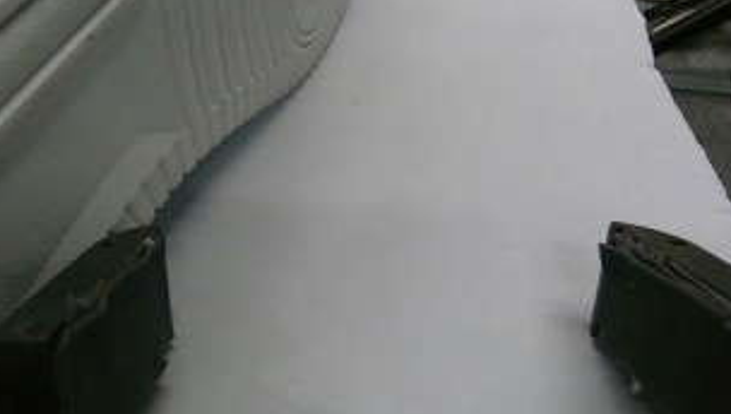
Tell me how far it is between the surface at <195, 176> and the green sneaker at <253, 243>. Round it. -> not in the image
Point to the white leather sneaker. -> <8, 114>
